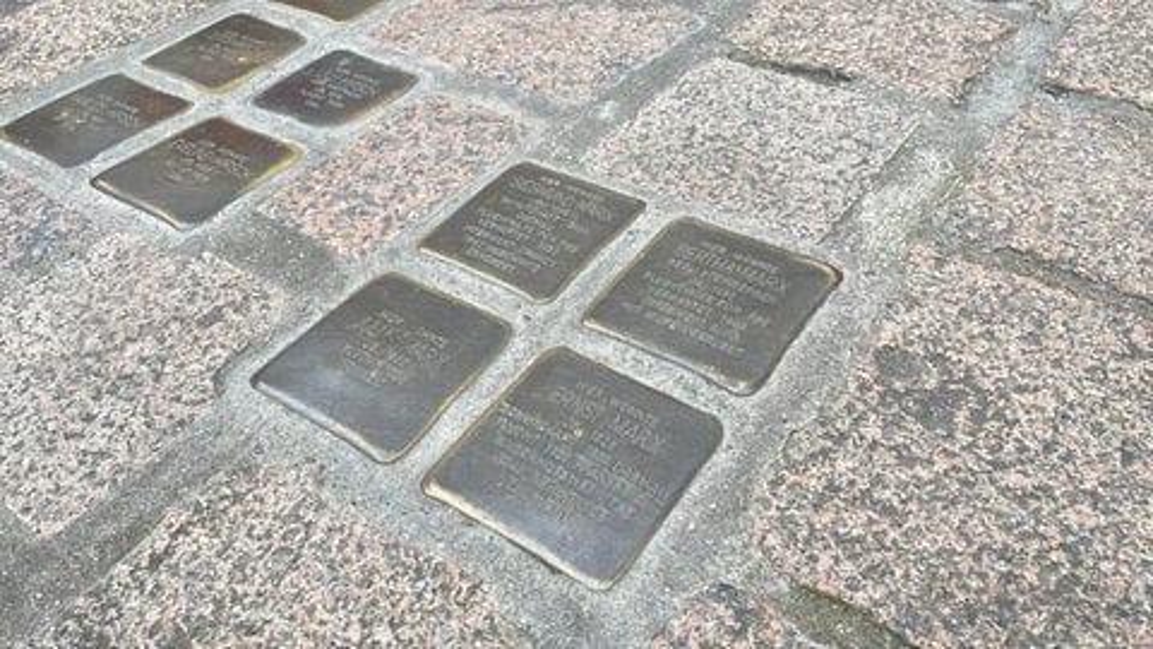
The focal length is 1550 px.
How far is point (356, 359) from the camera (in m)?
0.784
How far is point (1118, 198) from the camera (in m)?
0.849
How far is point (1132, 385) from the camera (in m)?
0.751
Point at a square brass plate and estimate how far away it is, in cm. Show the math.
Position in the image: (577, 465)
Endpoints: (426, 486), (719, 443)
Span in pixels = sqrt((719 - 426)**2 + (486 - 443)**2) = 296 px
Physical span ~ 13.9 cm
Distance = focal length * physical span / span in pixels = 1550 * 13.9 / 296 = 72.8 cm
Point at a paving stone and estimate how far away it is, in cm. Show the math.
Position in the image: (757, 145)
Endpoints: (596, 145), (894, 150)
Span in pixels = sqrt((894 - 596)**2 + (150 - 145)**2) = 298 px
Physical span ~ 17.4 cm
Distance = focal length * physical span / span in pixels = 1550 * 17.4 / 298 = 90.5 cm
